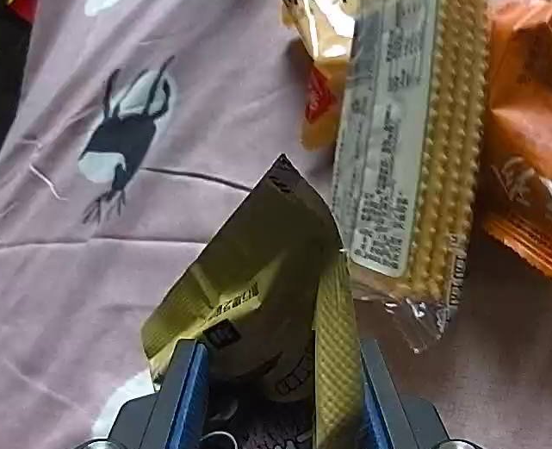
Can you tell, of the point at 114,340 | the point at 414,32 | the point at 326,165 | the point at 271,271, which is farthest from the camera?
the point at 114,340

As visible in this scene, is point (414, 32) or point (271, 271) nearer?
point (271, 271)

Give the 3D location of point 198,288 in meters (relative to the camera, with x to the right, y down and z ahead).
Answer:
(-0.017, 0.014, 0.119)

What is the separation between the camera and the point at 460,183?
5.24 inches

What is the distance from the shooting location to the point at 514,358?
0.463 ft

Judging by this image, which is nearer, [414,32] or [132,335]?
[414,32]

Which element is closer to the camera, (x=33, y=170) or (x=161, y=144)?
(x=161, y=144)

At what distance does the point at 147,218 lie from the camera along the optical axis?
0.817 ft

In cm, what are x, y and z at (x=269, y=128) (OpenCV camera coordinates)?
(-0.3, -4.2, 23.1)

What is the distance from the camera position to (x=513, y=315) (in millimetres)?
146

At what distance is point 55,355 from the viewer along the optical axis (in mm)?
245

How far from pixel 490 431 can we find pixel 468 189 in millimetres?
70

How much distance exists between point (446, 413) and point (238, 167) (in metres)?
0.136

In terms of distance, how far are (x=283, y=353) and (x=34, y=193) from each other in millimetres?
259

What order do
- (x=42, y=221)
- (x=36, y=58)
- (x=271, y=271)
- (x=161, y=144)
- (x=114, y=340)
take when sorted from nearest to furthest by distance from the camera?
1. (x=271, y=271)
2. (x=114, y=340)
3. (x=161, y=144)
4. (x=42, y=221)
5. (x=36, y=58)

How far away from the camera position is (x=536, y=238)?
124 mm

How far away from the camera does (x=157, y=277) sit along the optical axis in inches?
9.09

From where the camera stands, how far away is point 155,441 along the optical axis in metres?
0.081

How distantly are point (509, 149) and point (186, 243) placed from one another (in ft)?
0.478

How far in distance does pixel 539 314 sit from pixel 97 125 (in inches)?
10.27

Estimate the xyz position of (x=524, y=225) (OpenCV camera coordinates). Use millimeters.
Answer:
(64, 0, 127)

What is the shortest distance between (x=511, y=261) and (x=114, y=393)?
0.168m

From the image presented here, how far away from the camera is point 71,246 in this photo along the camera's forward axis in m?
0.272
